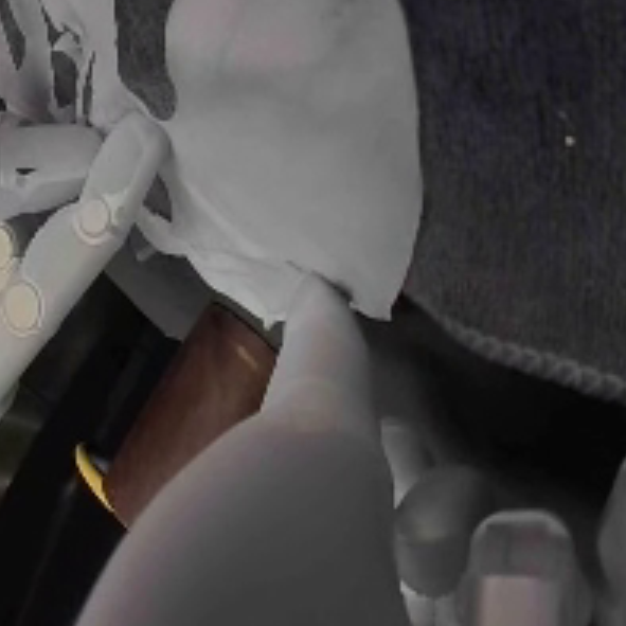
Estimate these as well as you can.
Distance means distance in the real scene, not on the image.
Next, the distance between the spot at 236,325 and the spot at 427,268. Approx. 17.3 centimeters.
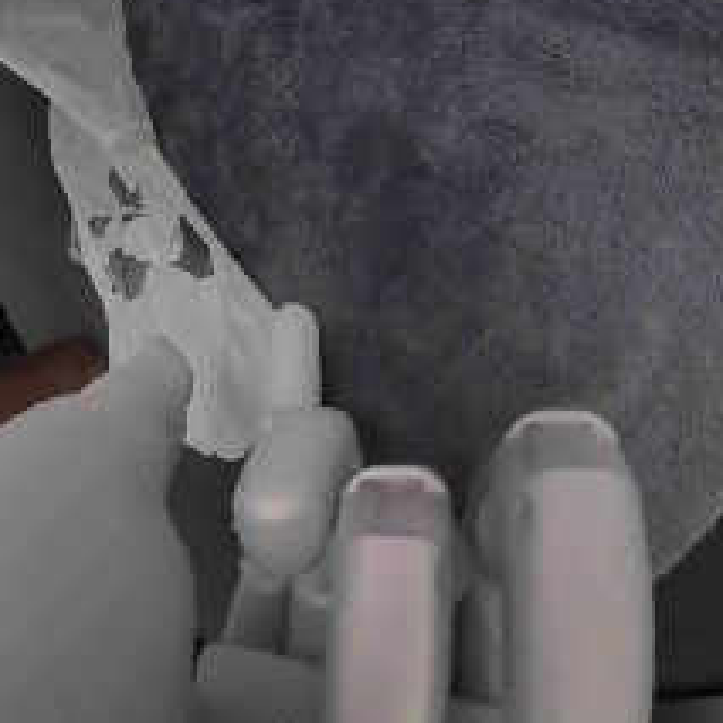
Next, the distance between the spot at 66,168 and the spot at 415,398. Approx. 23.0 centimeters.
